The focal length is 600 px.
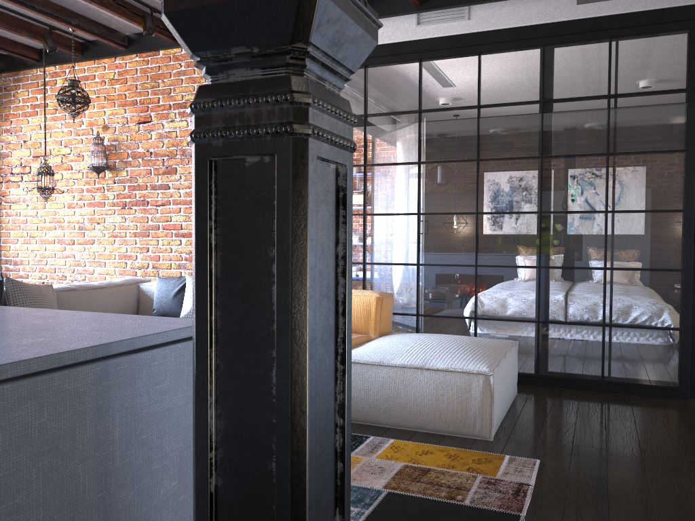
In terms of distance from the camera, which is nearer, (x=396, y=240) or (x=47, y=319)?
(x=47, y=319)

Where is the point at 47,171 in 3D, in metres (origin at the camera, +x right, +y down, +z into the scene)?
(-2.58, -0.79, 5.17)

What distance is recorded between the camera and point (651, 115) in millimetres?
3828

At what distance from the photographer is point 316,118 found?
0.66m

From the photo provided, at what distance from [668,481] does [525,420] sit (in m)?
0.90

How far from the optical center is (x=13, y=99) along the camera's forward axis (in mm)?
5727

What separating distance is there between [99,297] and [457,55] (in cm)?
312

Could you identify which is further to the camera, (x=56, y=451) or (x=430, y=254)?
(x=430, y=254)

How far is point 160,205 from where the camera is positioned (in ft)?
16.7

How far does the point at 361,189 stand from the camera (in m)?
4.60

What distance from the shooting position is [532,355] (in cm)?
416

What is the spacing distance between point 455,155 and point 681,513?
275 cm

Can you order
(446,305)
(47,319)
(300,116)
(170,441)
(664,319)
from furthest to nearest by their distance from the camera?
1. (446,305)
2. (664,319)
3. (47,319)
4. (170,441)
5. (300,116)

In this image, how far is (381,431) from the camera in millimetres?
3124

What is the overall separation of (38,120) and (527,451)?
16.9 ft

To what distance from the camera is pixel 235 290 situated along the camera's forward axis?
678mm

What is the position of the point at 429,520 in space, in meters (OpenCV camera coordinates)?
(0.29, 0.90, 2.10)

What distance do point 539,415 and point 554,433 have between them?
0.32 m

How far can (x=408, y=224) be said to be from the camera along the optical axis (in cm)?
447

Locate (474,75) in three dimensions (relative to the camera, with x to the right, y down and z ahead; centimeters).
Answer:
(90, -133, 425)

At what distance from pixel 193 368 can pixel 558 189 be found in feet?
12.4

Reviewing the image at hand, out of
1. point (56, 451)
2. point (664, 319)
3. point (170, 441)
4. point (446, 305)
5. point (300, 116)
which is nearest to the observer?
point (300, 116)
